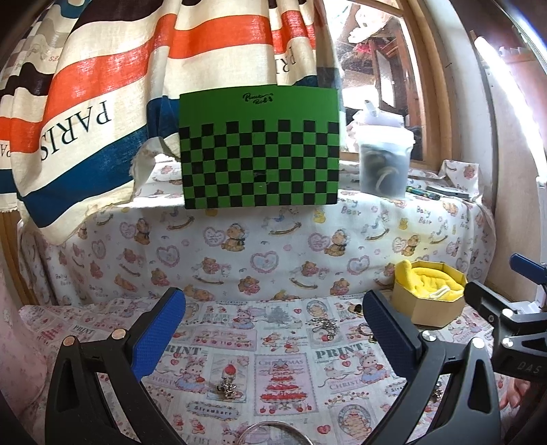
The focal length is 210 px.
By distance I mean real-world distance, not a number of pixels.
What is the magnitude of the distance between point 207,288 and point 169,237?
0.088m

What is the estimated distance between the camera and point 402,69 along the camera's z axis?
0.439 meters

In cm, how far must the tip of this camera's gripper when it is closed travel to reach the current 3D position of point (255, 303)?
16.2

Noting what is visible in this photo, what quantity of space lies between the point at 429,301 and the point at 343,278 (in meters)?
0.129

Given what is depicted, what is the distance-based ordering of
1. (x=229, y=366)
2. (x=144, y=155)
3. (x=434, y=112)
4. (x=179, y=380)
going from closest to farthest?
1. (x=179, y=380)
2. (x=229, y=366)
3. (x=144, y=155)
4. (x=434, y=112)

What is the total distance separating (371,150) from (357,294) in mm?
211

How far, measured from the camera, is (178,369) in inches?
6.24

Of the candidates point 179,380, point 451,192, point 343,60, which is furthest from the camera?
point 343,60

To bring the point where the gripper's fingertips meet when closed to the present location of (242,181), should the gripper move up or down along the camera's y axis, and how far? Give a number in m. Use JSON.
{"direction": "up", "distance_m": 0.084}

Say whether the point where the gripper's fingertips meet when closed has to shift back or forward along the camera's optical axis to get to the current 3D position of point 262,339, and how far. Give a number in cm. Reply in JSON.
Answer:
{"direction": "forward", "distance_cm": 8.3}

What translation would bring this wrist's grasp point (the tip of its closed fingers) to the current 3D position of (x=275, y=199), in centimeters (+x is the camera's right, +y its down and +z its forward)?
(0.4, -6.6, 9.3)

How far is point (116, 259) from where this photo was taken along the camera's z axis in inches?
10.06

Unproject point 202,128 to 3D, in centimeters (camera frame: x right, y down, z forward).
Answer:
(-7.1, -10.3, 19.1)

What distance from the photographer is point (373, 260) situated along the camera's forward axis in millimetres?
277

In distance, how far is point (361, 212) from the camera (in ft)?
0.833

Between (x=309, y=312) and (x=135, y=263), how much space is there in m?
0.258

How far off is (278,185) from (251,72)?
0.687 feet

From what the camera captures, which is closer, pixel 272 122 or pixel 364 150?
pixel 272 122

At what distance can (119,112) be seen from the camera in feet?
0.660

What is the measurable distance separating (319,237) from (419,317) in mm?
172

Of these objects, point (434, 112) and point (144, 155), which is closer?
point (144, 155)

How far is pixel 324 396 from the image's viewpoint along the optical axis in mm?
137

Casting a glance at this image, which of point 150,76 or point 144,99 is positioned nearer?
point 150,76

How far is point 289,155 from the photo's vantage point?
207 millimetres

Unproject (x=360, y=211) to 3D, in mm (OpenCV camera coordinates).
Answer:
(113, -22, 253)

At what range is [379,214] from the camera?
0.846 ft

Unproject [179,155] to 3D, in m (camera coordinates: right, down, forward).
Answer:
(-0.110, -0.086, 0.221)
